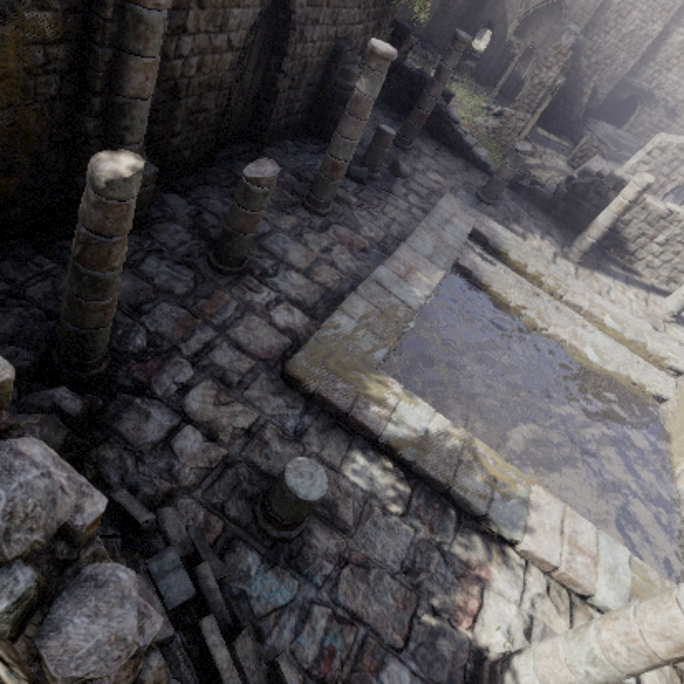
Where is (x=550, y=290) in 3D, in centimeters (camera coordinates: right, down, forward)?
(596, -151, 1499)

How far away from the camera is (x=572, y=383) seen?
12.9m

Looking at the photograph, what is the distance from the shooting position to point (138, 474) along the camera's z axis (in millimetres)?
6832

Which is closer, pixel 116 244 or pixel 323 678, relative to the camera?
pixel 116 244

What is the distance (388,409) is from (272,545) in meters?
2.93

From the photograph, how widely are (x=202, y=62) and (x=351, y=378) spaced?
638 cm

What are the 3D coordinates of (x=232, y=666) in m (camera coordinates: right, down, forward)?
(-1.06, 3.14, 5.52)

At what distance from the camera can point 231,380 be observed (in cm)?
838

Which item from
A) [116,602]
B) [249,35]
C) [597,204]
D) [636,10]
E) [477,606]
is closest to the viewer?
[116,602]

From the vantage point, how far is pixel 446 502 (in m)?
8.56

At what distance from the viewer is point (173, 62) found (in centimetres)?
866

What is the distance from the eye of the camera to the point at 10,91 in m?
6.44

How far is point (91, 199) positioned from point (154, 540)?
3.81 meters

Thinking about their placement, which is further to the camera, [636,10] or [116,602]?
[636,10]

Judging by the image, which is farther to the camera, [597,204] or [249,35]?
[597,204]

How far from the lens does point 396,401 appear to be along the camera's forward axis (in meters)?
9.12

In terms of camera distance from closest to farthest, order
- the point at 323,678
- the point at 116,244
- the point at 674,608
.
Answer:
the point at 674,608, the point at 116,244, the point at 323,678

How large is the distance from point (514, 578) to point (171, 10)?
10.1m

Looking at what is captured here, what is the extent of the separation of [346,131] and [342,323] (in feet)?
14.3

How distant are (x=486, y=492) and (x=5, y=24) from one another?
29.9 ft

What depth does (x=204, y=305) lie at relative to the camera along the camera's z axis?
913 cm

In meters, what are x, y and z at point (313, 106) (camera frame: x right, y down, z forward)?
(-0.82, -6.94, 14.99)

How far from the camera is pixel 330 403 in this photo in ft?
28.3
